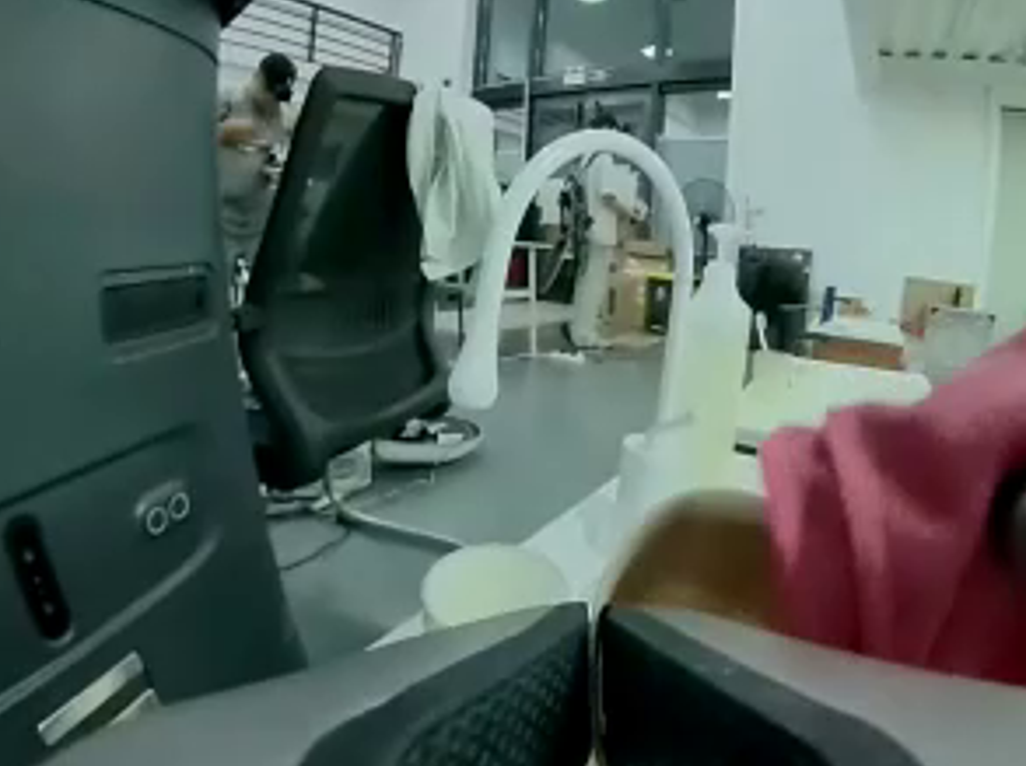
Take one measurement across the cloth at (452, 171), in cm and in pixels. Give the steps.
True size ≈ 29.3 cm
Opposite edges: (444, 85), (462, 269)
Size in the image = sqrt((462 - 444)^2 + (269 - 85)^2) = 185 px
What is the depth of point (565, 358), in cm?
365.1
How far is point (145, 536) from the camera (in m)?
0.332
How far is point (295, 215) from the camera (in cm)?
66.8
